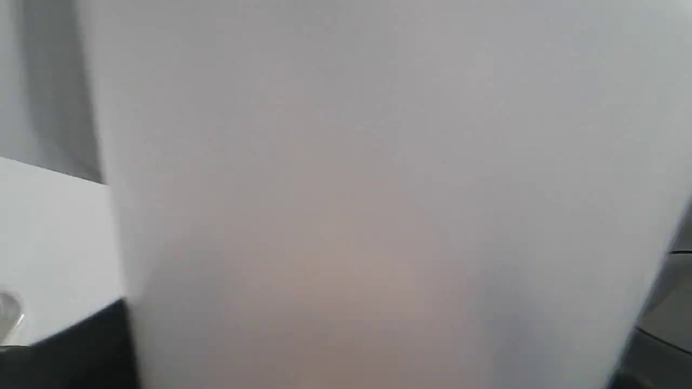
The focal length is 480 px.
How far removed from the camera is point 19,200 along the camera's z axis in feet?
1.649

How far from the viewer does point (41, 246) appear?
472 mm

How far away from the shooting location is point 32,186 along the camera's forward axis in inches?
20.56

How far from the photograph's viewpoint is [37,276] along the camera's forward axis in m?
0.447

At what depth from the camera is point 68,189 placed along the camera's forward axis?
21.17 inches

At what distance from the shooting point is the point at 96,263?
48.0 cm

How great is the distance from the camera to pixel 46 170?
0.546 metres
